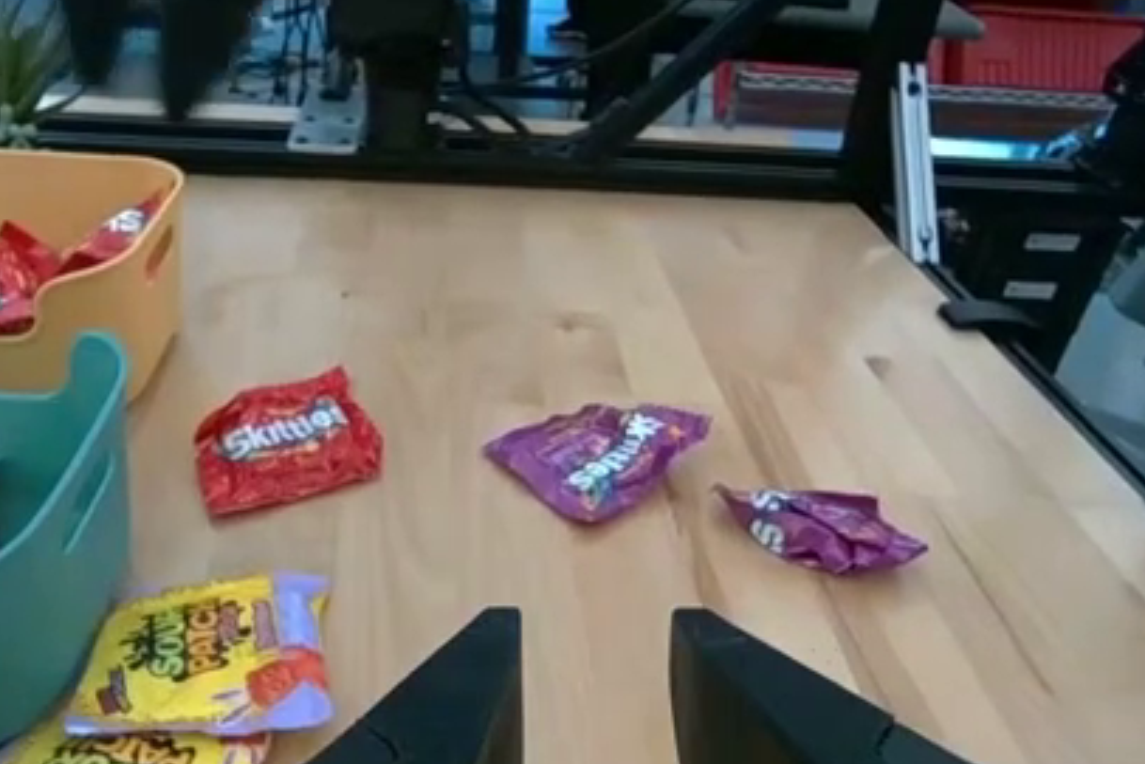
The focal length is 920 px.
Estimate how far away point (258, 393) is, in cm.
41.1
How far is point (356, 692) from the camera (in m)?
0.306
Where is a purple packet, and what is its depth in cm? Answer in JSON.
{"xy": [593, 455], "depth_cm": 40.7}
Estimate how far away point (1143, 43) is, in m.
0.719
